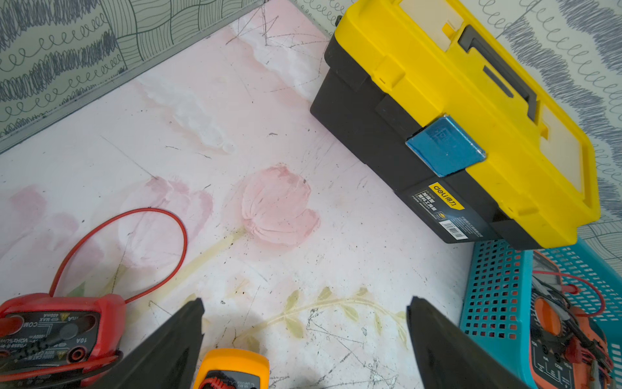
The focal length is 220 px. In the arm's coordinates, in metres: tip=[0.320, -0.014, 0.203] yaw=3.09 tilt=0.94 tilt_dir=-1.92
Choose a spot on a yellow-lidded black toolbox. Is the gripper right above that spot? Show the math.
Yellow-lidded black toolbox: at (428, 100)
Going straight down, the gripper lands at: (249, 299)
Gap right in the picture ≈ 0.147 m
Gap up in the picture ≈ 0.180 m
Picture right, in the arm's axes = (cos(yaw), sin(yaw)) = (cos(3.09), sin(3.09)) = (-0.999, 0.052)
Picture up, in the arm's axes = (-sin(yaw), cos(yaw)) = (-0.052, -0.999)
Move = gap right × picture right + gap up × picture up = 0.147 × (-0.999, 0.052) + 0.180 × (-0.052, -0.999) = (-0.156, -0.172) m
Target = tip + move = (0.320, -0.014) + (-0.156, -0.172) = (0.164, -0.186) m
Length of the move = √((-0.156)² + (-0.172)²) = 0.232 m
Lined up (within 0.02 m)? 0.232 ≥ 0.02, so no
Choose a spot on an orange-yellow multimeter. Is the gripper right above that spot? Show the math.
Orange-yellow multimeter: at (232, 368)
Going straight down, the gripper lands at: (249, 299)
Gap right in the picture ≈ -0.015 m
Gap up in the picture ≈ -0.050 m
Picture right, in the arm's axes = (cos(yaw), sin(yaw)) = (cos(3.09), sin(3.09)) = (-0.999, 0.052)
Picture up, in the arm's axes = (-sin(yaw), cos(yaw)) = (-0.052, -0.999)
Move = gap right × picture right + gap up × picture up = -0.015 × (-0.999, 0.052) + (-0.050) × (-0.052, -0.999) = (0.018, 0.049) m
Target = tip + move = (0.320, -0.014) + (0.018, 0.049) = (0.338, 0.035) m
Length of the move = √(0.018² + 0.049²) = 0.052 m
Lined up (within 0.02 m)? 0.052 ≥ 0.02, so no
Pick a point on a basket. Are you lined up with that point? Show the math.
Basket: at (497, 300)
Going straight down, the gripper lands at: (249, 299)
Gap right in the picture ≈ 0.329 m
Gap up in the picture ≈ -0.006 m
Picture right, in the arm's axes = (cos(yaw), sin(yaw)) = (cos(3.09), sin(3.09)) = (-0.999, 0.052)
Picture up, in the arm's axes = (-sin(yaw), cos(yaw)) = (-0.052, -0.999)
Move = gap right × picture right + gap up × picture up = 0.329 × (-0.999, 0.052) + (-0.006) × (-0.052, -0.999) = (-0.328, 0.023) m
Target = tip + move = (0.320, -0.014) + (-0.328, 0.023) = (-0.008, 0.009) m
Length of the move = √((-0.328)² + 0.023²) = 0.329 m
Lined up (within 0.02 m)? 0.329 ≥ 0.02, so no
